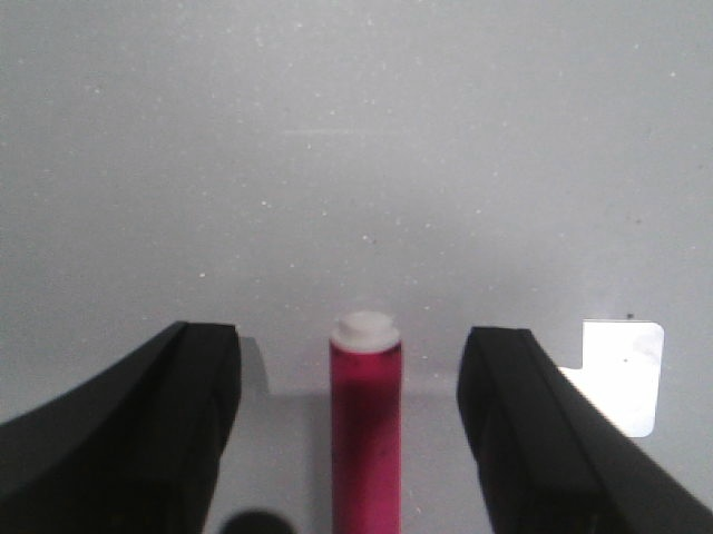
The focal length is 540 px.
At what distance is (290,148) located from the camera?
0.409ft

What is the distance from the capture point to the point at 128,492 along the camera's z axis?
72mm

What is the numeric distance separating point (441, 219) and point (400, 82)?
3.2 centimetres

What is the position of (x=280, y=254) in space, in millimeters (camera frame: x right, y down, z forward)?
(-18, 3, 128)

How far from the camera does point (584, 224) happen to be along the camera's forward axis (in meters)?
0.125

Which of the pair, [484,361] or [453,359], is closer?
[484,361]

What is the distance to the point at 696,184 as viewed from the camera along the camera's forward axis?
12.3 centimetres

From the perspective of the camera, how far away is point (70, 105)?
0.410ft

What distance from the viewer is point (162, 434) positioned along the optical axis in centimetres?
8.0

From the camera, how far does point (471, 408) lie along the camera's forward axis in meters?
0.105

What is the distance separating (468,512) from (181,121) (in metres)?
0.116

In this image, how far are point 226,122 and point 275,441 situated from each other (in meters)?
0.077

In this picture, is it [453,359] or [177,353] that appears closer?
[177,353]

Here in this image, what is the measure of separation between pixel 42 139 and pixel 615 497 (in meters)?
0.131

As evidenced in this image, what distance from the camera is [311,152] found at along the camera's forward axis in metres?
0.125

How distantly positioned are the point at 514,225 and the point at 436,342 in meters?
0.033

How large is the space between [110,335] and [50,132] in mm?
49

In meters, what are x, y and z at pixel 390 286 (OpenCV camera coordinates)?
(0.008, 0.010, 0.128)

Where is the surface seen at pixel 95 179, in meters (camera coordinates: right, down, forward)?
(-0.060, -0.014, 0.127)

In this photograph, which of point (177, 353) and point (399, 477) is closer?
point (177, 353)

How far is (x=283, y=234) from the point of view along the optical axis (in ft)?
0.417
